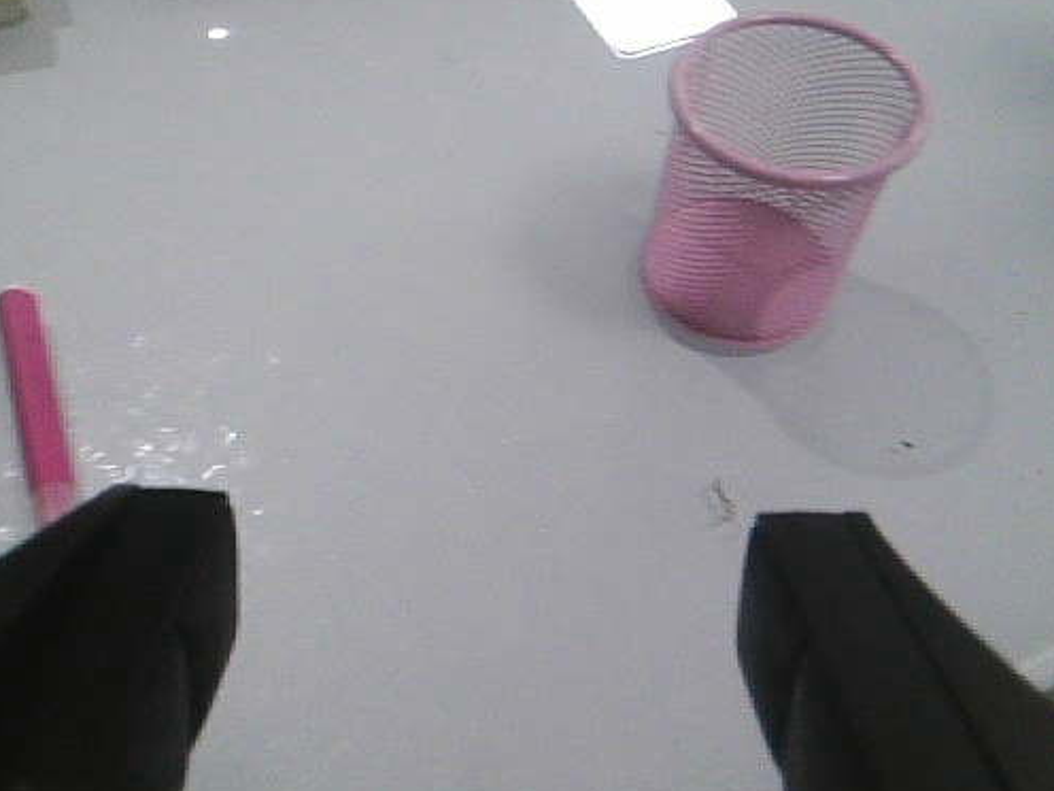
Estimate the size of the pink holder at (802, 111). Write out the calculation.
Real span: about 12.3 cm
Edge pixels: (677, 319), (843, 25)
Apparent span = sqrt((843 - 677)^2 + (319 - 25)^2) = 338 px
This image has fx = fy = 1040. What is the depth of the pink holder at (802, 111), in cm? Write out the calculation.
Distance = focal length * real span / apparent span = 1040 * 12.3 / 338 = 37.8 cm
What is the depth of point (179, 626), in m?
0.092
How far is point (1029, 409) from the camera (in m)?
0.403
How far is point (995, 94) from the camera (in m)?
0.512
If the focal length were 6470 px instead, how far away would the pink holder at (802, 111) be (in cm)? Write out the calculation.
Distance = focal length * real span / apparent span = 6470 * 12.3 / 338 = 235.4 cm
